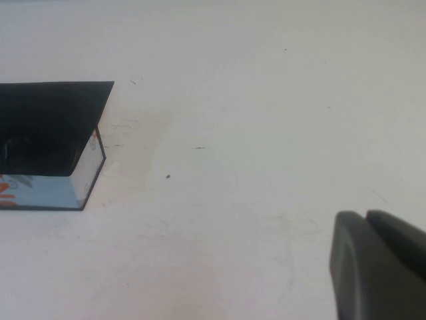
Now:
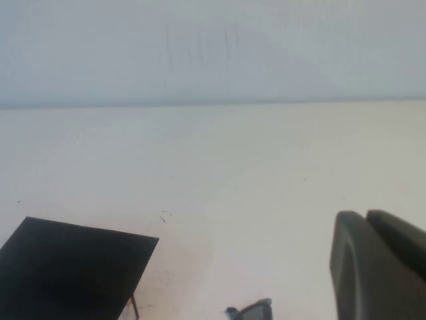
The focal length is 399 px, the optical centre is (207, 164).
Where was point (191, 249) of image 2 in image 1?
[162, 103]
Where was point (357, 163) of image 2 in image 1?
[338, 38]
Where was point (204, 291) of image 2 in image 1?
[175, 133]
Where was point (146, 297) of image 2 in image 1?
[113, 139]
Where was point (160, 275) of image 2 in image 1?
[128, 123]
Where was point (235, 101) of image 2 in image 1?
out of view
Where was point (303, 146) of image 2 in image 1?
[283, 26]
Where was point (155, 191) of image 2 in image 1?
[125, 61]
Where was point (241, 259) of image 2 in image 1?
[214, 110]
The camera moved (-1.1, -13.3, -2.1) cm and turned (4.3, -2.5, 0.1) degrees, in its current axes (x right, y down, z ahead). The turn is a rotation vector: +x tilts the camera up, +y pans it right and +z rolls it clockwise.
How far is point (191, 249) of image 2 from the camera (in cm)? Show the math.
In image 1: (162, 103)
Lens distortion: small
Corrected for the turn = (162, 103) rotated by (-4.3, 2.5, -0.1) degrees = (180, 134)
Parallax in y = 134 - 249 = -115 px
Pixels from centre = 134 - 164 = -30 px
Depth = (focal length * move down - pixels from centre * move ahead) / parallax = (399 * (-13.3) - (-30) * (-2.1)) / (-115) = (-5306.7 - 63) / (-115) = -5369.7 / (-115) = 46.7 cm
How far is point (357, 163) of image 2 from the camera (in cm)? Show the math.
In image 1: (338, 38)
Lens distortion: small
Corrected for the turn = (338, 38) rotated by (-4.3, 2.5, -0.1) degrees = (354, 68)
Parallax in y = 68 - 163 = -95 px
Pixels from centre = 68 - 164 = -96 px
Depth = (focal length * move down - pixels from centre * move ahead) / parallax = (399 * (-13.3) - (-96) * (-2.1)) / (-95) = (-5306.7 - 201.6) / (-95) = -5508.3 / (-95) = 58.0 cm
